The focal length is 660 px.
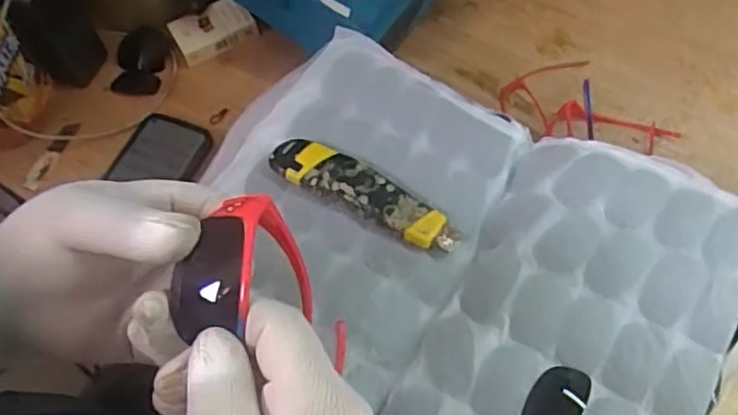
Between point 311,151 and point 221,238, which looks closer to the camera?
point 221,238

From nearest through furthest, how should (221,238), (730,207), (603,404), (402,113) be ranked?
(221,238) → (603,404) → (730,207) → (402,113)

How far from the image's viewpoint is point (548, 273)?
0.47 metres

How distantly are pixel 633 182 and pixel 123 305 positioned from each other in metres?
0.37

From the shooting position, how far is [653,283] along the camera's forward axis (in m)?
0.46

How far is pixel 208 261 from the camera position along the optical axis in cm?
28.5

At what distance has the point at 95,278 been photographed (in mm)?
287

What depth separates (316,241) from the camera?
487 millimetres

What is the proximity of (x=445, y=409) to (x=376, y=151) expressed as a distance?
0.21 metres

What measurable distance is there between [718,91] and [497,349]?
0.42 meters

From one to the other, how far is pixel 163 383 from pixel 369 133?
0.32 m

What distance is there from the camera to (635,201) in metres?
0.48

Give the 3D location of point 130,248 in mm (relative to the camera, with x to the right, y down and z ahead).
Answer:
(-95, 16, 265)

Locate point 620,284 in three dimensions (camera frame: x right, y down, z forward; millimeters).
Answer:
(173, 53, 458)

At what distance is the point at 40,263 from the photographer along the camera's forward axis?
282 millimetres

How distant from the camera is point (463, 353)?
1.474 ft

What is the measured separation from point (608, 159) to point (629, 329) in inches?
5.11

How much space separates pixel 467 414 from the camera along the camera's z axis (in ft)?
1.40

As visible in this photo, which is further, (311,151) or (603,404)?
(311,151)

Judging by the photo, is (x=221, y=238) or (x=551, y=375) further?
(x=551, y=375)

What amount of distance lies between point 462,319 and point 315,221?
128 millimetres

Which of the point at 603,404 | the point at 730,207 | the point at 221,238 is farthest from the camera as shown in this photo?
the point at 730,207

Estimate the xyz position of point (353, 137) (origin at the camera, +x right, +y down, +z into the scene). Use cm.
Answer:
(-1.2, -5.8, 54.4)
